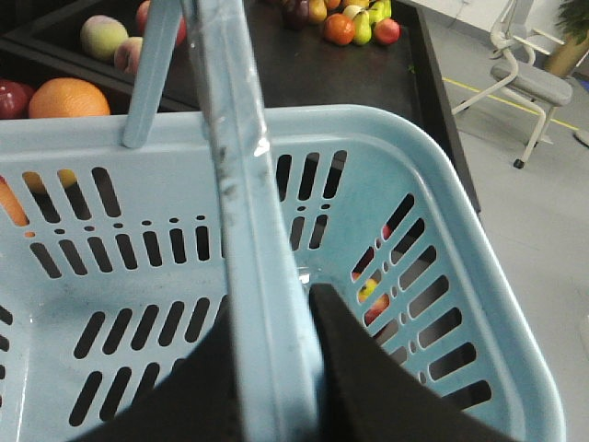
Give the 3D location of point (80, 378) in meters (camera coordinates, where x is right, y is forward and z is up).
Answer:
(-0.125, 0.282, -0.108)

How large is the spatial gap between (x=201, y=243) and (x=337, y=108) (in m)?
0.146

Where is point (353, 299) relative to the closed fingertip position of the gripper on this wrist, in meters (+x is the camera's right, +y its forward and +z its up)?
(0.045, 0.173, -0.033)

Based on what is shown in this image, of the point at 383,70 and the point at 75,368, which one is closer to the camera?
the point at 75,368

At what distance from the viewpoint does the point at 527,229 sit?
6.904ft

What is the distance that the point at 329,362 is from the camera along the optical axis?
82 millimetres

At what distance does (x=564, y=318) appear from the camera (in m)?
1.717

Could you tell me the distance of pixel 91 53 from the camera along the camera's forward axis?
0.785 metres

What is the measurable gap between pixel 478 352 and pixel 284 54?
3.388 feet

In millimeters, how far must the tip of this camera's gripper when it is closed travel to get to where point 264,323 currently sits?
37

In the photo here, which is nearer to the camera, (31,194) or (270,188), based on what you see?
(270,188)

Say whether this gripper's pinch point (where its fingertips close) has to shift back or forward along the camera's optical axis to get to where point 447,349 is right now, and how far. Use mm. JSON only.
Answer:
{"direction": "forward", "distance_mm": 90}

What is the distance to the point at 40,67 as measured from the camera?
2.127ft

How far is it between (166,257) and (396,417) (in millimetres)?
259

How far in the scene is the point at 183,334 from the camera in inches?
12.91

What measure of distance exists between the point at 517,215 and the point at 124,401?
224.2 cm

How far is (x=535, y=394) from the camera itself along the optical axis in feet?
0.574

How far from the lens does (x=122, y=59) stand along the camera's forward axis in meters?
0.750

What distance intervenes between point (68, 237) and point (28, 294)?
1.68 inches

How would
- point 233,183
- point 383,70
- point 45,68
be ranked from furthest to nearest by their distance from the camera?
1. point 383,70
2. point 45,68
3. point 233,183

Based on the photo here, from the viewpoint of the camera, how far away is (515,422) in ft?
0.563

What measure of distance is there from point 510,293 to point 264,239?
5.71 inches

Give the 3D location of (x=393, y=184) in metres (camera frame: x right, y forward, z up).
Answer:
(0.063, 0.263, 0.010)

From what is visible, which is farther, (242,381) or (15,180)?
(15,180)

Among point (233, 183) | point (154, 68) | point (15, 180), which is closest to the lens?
point (233, 183)

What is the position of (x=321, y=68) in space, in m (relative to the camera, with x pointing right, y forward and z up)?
(0.093, 1.126, 0.332)

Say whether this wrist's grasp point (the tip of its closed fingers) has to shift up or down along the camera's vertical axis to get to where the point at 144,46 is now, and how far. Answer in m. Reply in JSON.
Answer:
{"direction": "up", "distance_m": 0.093}
